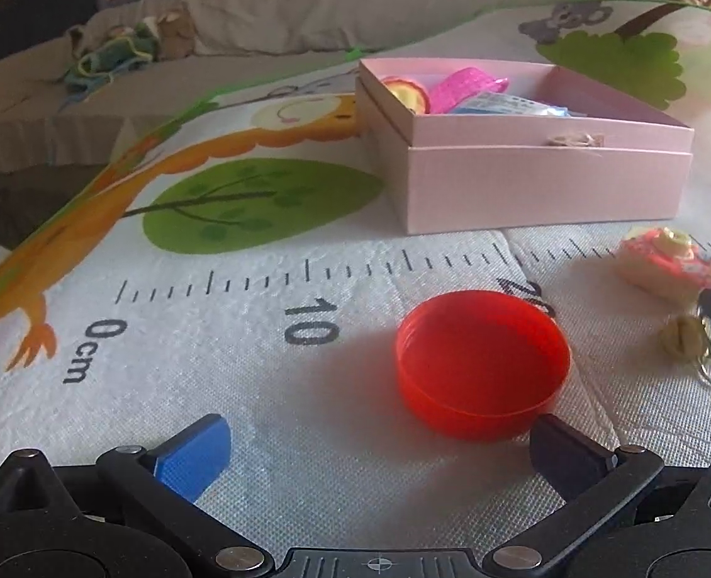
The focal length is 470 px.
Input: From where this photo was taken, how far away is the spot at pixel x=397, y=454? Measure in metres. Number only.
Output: 0.146
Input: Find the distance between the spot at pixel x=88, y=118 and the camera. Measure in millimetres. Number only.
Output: 1050
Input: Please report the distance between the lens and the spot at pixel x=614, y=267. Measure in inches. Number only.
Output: 8.9
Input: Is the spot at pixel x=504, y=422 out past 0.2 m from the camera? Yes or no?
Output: No
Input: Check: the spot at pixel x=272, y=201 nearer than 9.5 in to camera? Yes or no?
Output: No
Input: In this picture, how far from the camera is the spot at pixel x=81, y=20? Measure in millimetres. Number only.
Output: 1749
